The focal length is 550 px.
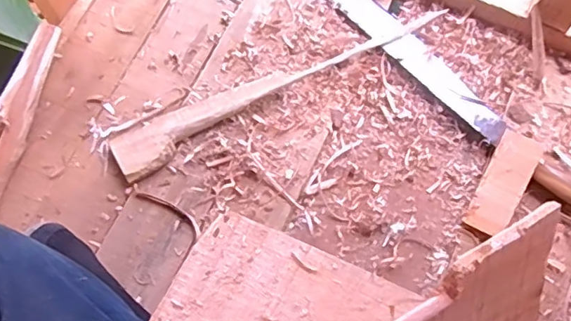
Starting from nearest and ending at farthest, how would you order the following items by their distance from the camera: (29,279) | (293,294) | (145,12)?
(29,279)
(293,294)
(145,12)

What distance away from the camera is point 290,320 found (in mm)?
428

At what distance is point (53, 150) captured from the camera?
2.138 feet

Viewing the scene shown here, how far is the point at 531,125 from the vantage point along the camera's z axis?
26.00 inches

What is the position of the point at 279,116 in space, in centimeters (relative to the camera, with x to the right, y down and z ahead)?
(-0.7, -5.4, 66.5)

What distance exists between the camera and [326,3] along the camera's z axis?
71.6cm

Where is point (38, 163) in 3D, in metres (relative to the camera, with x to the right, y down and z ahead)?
(-0.286, 0.003, 0.645)

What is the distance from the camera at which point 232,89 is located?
660 millimetres

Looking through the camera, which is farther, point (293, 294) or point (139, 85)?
point (139, 85)

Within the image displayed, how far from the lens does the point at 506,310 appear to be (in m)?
0.41

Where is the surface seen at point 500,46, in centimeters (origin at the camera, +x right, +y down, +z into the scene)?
(27.3, -14.5, 69.4)

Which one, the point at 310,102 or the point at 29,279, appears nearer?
the point at 29,279

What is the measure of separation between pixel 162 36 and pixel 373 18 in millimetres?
270

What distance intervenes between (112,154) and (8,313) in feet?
0.94

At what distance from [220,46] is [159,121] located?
126 mm

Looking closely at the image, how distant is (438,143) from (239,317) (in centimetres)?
34.9

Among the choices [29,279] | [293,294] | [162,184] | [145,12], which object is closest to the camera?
[29,279]

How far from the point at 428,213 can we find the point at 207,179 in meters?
0.26

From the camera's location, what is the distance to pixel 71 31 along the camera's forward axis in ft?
2.27

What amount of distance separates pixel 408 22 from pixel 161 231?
400 millimetres

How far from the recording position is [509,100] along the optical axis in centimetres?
67.1

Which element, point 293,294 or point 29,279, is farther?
point 293,294

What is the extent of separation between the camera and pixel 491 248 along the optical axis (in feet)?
1.17
